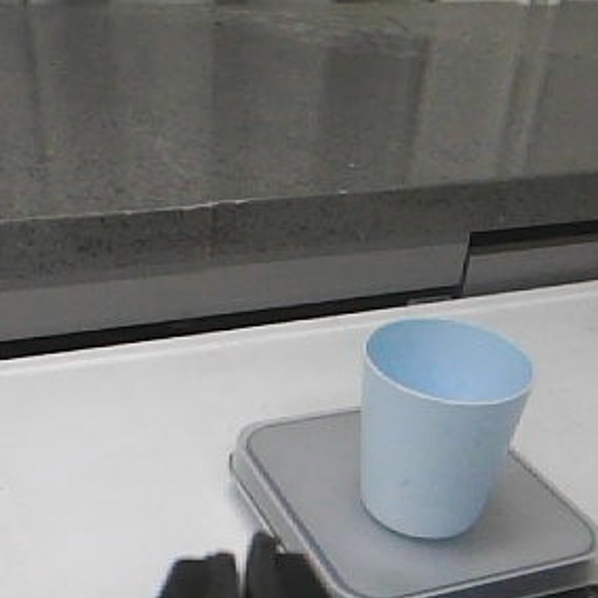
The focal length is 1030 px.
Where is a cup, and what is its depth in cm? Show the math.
Location: (443, 380)
Edges: (439, 538), (450, 320)
Size in the image = √((450 - 439)² + (538 - 320)²) = 218 px
Actual size ≈ 10.2 cm
Depth = focal length · actual size / size in the image = 1030 · 10.2 / 218 = 48.2 cm
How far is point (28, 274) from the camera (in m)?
0.624
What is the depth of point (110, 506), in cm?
53.9
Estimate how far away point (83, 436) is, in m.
0.590
